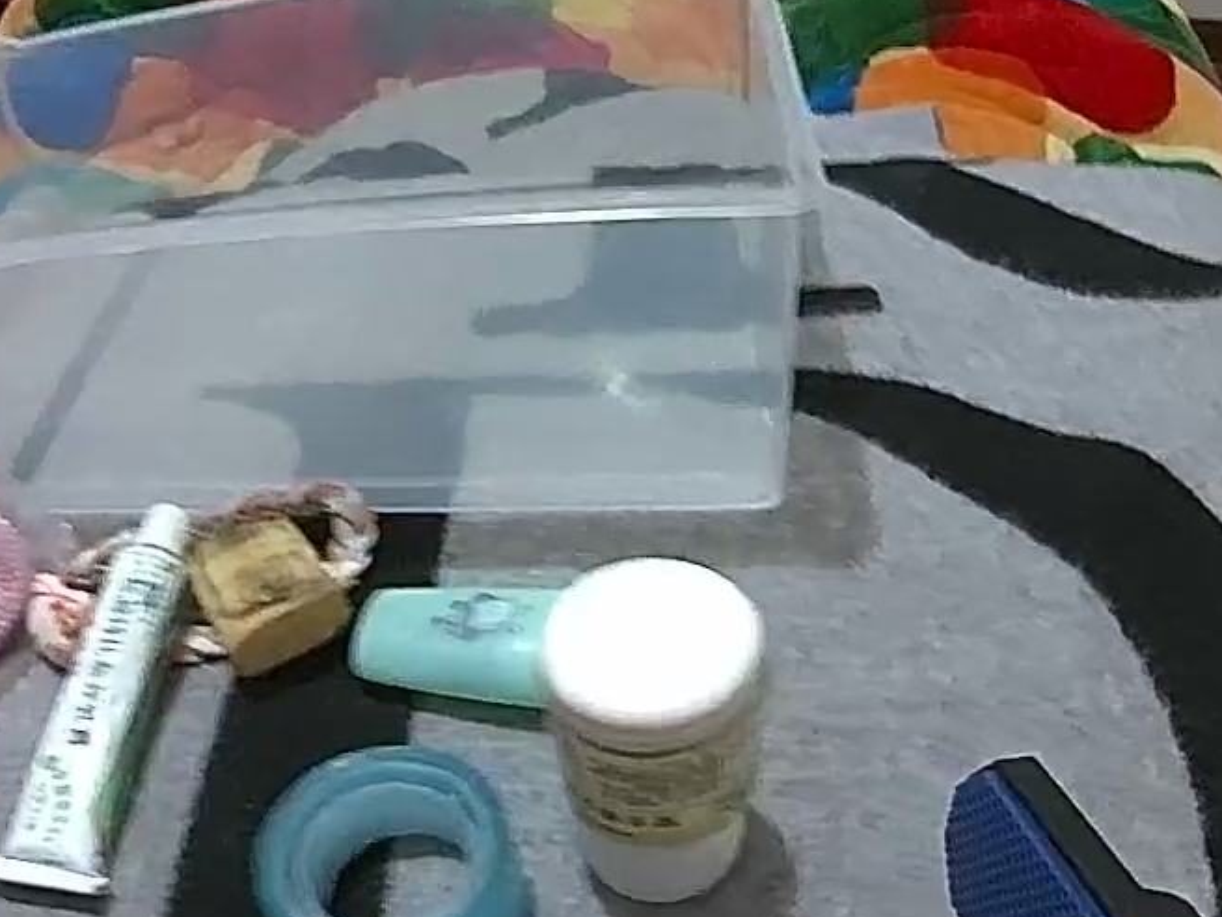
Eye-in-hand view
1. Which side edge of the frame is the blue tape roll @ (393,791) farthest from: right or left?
Right.
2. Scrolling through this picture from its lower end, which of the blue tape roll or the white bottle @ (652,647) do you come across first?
The blue tape roll.
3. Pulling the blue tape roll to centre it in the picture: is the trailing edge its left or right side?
Left.
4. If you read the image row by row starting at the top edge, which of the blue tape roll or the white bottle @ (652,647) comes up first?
The white bottle.
